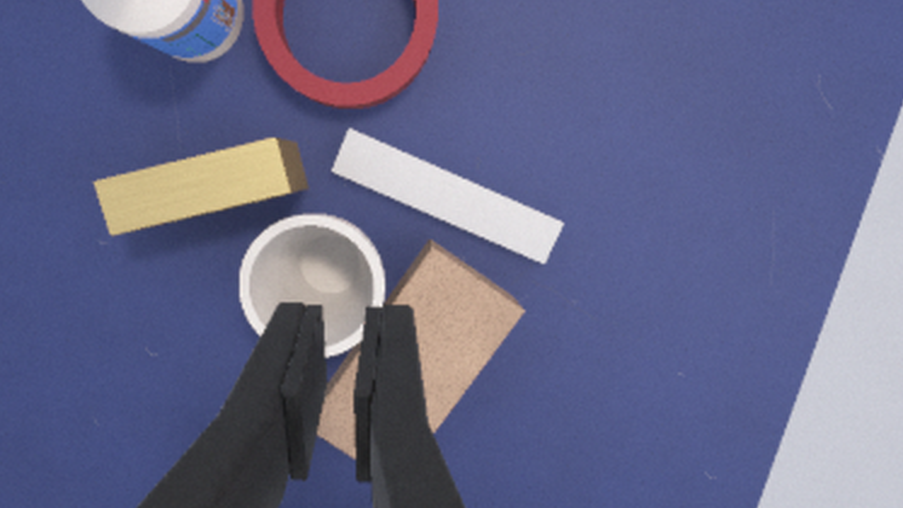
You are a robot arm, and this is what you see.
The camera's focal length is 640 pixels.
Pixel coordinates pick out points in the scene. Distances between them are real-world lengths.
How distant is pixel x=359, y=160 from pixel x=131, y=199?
125 millimeters

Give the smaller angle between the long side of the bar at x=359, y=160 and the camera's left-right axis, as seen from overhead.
24 degrees

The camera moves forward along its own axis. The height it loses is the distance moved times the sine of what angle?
81 degrees

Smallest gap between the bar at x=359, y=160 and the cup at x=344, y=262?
27 millimeters

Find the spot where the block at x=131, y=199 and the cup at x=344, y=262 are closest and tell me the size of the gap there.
12 millimeters

